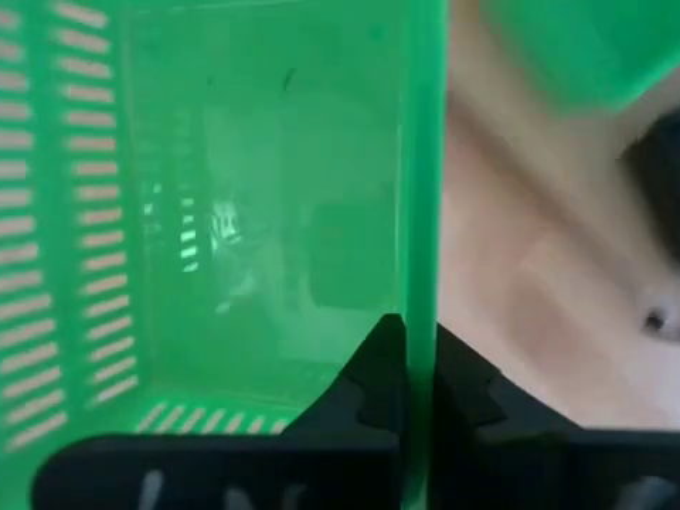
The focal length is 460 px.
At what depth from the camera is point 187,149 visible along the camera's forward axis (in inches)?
7.79

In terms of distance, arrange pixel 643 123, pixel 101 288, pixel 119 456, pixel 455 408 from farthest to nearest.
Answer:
pixel 643 123 > pixel 101 288 > pixel 455 408 > pixel 119 456

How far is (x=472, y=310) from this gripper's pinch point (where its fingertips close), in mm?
234

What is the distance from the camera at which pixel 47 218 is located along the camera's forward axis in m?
0.168

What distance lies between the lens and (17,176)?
0.518ft

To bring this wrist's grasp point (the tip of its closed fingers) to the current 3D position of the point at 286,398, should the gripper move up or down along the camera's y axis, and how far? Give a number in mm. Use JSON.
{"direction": "down", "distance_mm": 45}

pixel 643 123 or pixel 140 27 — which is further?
pixel 643 123

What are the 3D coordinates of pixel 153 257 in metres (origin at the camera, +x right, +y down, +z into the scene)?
(-0.083, 0.001, 0.206)

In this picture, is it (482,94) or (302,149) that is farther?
(482,94)

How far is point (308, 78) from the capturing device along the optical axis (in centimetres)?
18.4

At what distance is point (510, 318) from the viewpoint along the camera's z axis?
329 millimetres

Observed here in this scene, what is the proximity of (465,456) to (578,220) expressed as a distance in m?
0.320

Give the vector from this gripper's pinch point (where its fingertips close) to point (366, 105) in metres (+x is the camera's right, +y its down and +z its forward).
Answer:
(-0.005, -0.078, 0.074)

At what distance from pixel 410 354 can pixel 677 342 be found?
0.366 m

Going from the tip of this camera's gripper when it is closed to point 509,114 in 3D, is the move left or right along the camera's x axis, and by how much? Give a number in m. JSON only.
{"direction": "right", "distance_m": 0.103}

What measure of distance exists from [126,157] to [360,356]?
16.4cm

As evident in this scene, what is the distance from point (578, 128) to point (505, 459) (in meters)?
0.298

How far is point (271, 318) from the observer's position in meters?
0.201

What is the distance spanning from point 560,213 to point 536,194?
2.3 cm

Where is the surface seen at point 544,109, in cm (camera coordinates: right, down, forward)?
(13.4, -9.5, 28.9)

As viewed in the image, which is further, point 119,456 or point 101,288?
point 101,288

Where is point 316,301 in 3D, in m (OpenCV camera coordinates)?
(-0.010, 0.020, 0.197)

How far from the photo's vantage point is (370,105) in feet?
0.597

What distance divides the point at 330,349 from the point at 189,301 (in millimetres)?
67

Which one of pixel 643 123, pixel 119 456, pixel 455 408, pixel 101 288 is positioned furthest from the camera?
pixel 643 123

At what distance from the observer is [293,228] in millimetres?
196

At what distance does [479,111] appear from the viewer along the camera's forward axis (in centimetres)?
32.4
